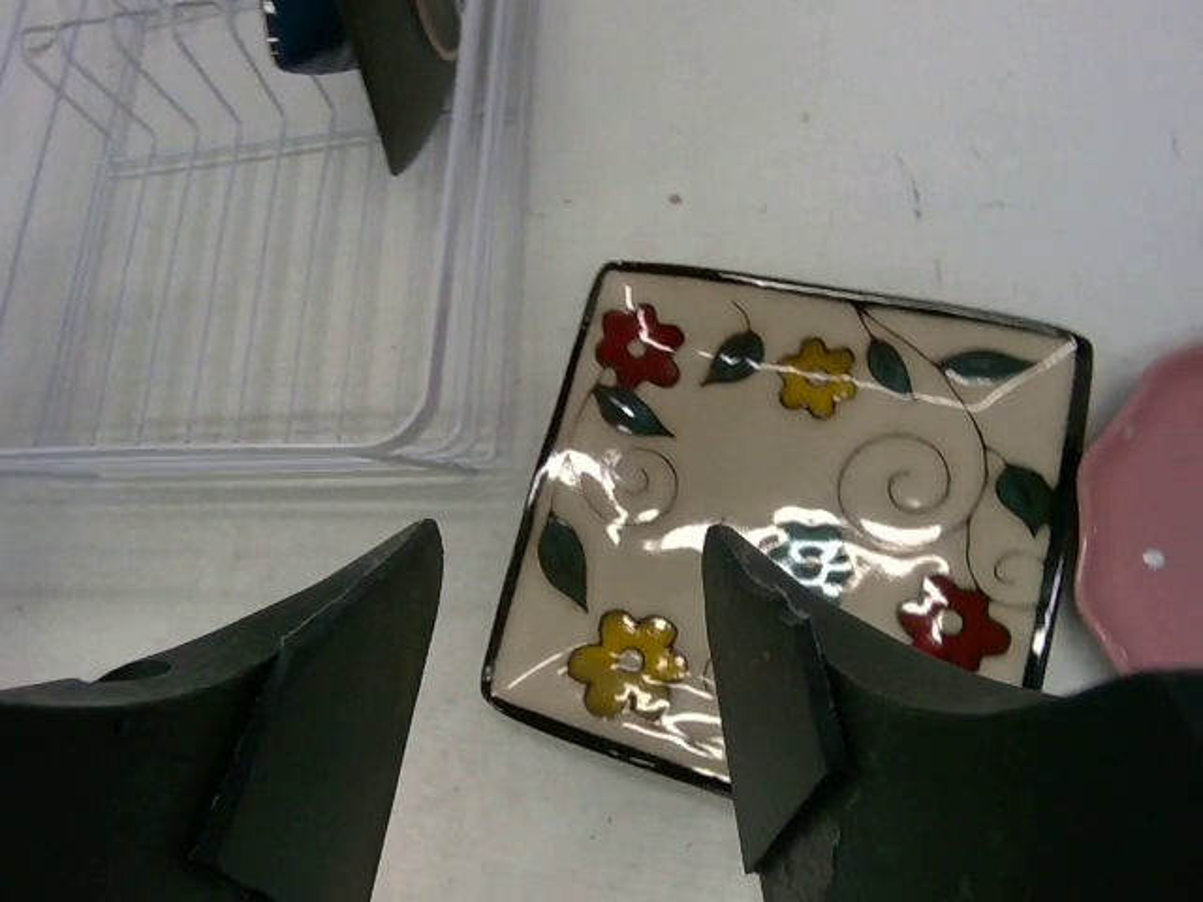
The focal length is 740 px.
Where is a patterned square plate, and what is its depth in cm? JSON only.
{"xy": [884, 440], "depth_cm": 30.6}
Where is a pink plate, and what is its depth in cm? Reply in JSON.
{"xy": [1141, 470], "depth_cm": 28.0}
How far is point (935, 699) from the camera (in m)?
0.065
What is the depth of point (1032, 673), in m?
0.268
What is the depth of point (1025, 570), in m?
0.277
